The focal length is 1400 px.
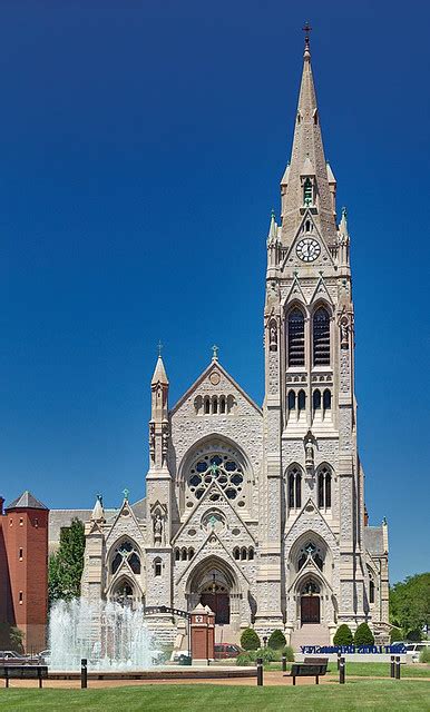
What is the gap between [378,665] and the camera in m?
68.9

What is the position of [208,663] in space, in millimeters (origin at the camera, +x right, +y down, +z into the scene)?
(-311, 15620, 70938)

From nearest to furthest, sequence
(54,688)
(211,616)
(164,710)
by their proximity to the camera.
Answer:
1. (164,710)
2. (54,688)
3. (211,616)

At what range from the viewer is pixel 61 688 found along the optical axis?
45969mm

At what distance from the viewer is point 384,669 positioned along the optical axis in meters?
63.9

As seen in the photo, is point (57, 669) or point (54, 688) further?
point (57, 669)

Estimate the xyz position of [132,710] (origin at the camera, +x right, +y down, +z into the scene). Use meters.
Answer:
(-2.24, 9.59, 37.81)

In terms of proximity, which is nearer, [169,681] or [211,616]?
[169,681]

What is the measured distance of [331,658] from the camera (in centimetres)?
7906

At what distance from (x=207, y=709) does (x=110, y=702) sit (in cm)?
333

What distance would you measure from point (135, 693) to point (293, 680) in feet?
26.5

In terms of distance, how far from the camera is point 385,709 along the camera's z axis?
3784 centimetres

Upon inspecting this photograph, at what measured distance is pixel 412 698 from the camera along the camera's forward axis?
1626 inches

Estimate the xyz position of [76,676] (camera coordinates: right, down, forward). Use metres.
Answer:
(-5.05, 11.70, 50.94)

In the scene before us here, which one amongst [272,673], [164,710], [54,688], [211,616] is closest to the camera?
[164,710]

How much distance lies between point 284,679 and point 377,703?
43.6ft

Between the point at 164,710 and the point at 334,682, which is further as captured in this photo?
the point at 334,682

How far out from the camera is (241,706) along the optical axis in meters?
38.6

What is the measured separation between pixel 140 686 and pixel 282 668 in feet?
56.2

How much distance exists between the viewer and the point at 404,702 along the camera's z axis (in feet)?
131

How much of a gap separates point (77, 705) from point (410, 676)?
65.3 feet

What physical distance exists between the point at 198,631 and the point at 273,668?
38.0 ft

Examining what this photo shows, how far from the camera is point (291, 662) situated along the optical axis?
73562mm
